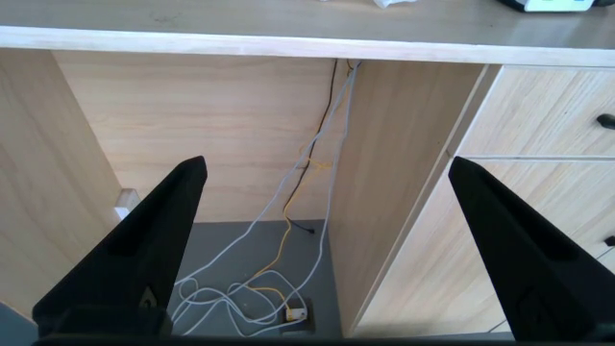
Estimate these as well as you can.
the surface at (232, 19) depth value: 29.3cm
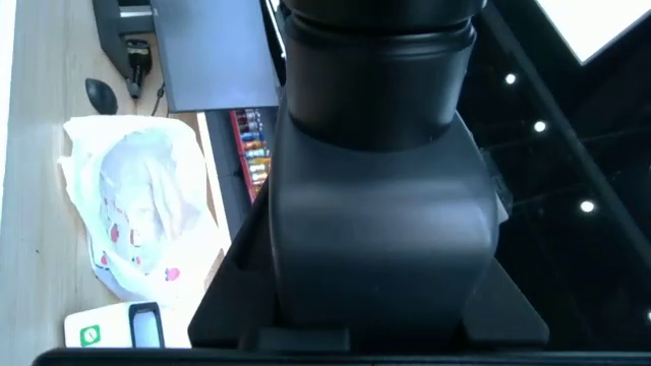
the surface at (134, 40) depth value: 89.6cm
